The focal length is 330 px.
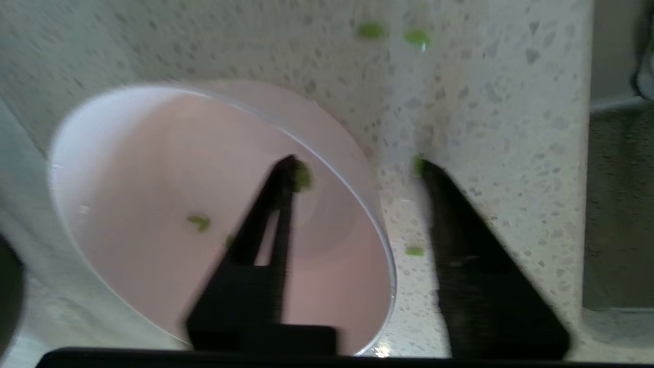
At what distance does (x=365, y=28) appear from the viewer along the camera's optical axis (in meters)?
0.115

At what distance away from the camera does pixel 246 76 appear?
0.439 ft

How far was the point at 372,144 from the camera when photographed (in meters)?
0.135

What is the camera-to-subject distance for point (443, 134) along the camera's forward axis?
0.413ft

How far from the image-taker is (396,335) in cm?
18.4

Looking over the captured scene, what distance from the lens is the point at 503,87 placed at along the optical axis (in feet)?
0.367

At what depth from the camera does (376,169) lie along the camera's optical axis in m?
0.139

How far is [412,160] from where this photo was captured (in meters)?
0.134

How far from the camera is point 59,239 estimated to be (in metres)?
0.216

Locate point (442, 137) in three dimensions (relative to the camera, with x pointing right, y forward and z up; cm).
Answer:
(4.4, 12.6, 1.8)
